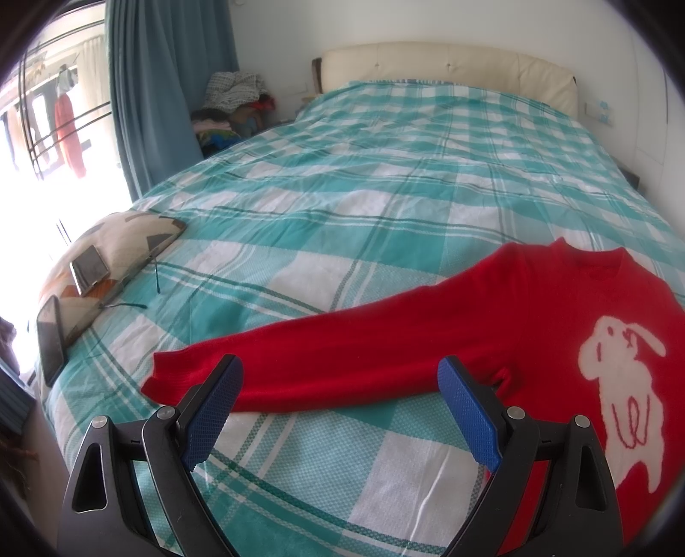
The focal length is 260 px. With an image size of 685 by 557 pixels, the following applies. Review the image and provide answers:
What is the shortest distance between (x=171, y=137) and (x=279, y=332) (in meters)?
1.676

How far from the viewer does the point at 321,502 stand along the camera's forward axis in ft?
0.429

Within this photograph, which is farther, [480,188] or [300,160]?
[300,160]

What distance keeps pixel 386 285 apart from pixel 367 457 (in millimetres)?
165

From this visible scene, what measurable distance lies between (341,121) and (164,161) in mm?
1077

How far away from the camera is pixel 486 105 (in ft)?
2.951

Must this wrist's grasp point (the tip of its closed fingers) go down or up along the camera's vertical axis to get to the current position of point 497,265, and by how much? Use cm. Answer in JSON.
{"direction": "up", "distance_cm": 5.6}

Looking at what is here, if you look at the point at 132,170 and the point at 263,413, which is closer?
the point at 263,413

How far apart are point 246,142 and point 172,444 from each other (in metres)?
1.170

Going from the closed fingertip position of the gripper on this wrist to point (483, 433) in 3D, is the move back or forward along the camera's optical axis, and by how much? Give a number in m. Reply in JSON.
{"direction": "back", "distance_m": 0.069}

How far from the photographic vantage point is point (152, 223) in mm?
430

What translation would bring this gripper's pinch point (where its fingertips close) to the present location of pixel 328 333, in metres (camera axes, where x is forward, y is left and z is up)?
(0.099, 0.009, -0.008)

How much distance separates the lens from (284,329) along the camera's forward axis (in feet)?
0.784

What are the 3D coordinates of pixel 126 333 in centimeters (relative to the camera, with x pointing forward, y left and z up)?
(25.5, 27.5, -6.4)

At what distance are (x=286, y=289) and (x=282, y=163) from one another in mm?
485

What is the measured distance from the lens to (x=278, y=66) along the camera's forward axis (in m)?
1.478

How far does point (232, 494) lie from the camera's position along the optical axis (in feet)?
0.424

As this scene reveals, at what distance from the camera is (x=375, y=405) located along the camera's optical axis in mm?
177

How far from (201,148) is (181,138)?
184 mm

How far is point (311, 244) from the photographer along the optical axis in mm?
330

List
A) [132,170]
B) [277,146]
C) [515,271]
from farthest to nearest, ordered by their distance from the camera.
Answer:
[132,170] → [277,146] → [515,271]

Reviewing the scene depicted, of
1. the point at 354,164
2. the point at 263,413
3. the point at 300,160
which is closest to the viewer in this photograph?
the point at 263,413

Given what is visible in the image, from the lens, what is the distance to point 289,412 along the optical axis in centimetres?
18.2

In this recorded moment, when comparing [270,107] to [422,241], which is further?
[270,107]

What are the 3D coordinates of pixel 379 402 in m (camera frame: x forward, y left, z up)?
(0.178, -0.029, -0.086)

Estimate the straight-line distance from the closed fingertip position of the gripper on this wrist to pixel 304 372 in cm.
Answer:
8.4

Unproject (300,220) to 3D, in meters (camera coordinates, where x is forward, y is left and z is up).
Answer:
(0.378, 0.058, 0.094)
